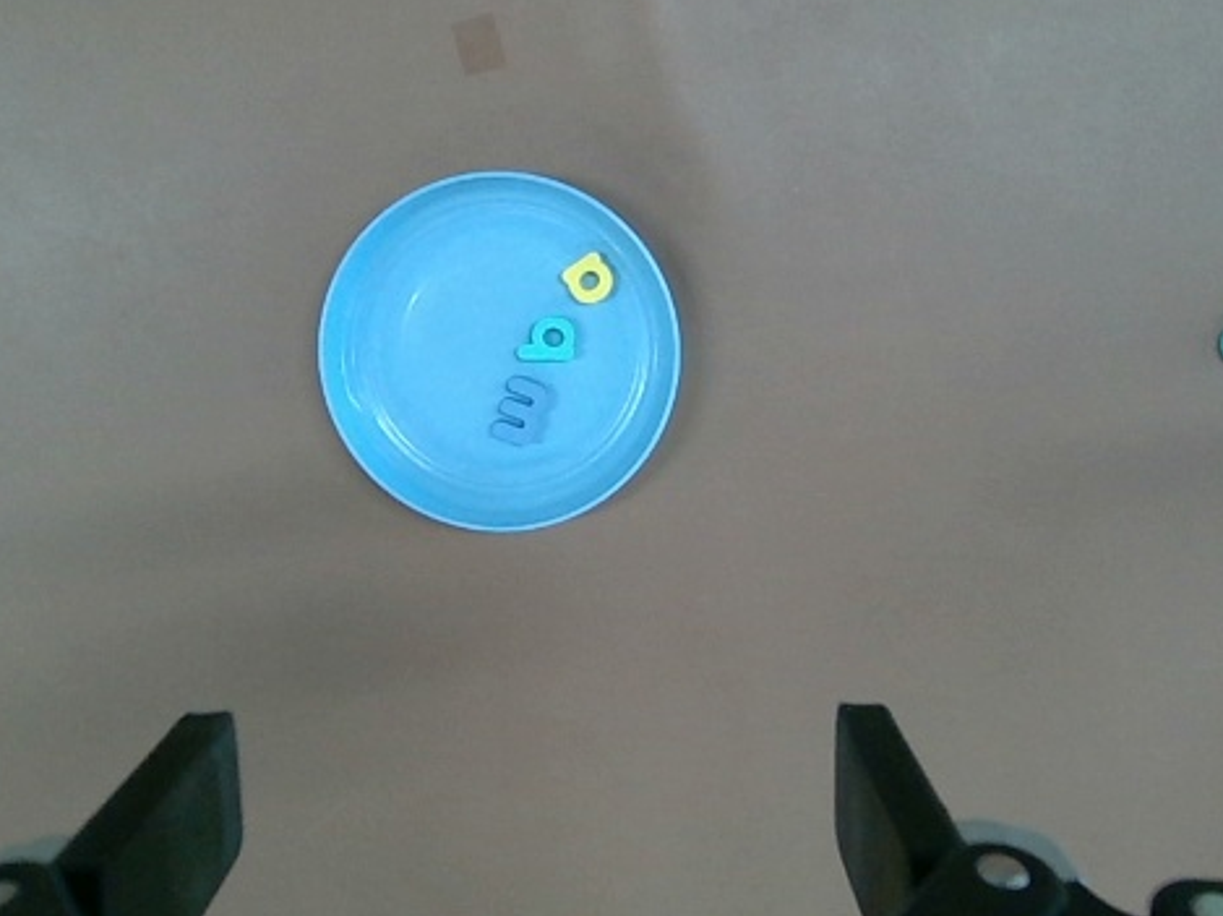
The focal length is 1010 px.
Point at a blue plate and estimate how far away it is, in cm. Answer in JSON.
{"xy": [501, 392], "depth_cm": 57.4}
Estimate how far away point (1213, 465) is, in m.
0.583
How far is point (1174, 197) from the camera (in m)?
0.567
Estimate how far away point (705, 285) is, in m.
0.573
